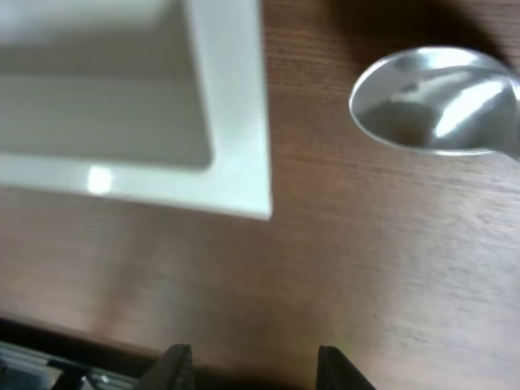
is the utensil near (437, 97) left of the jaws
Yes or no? No.
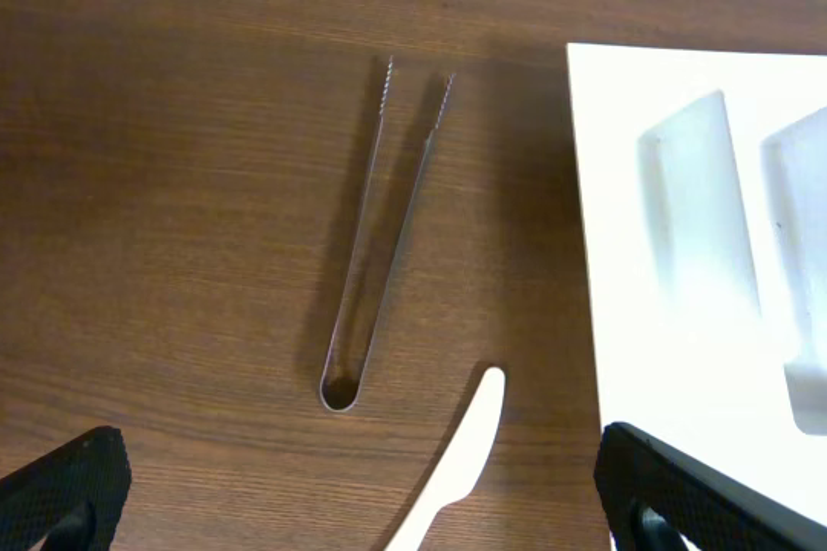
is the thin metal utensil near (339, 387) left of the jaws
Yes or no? Yes.
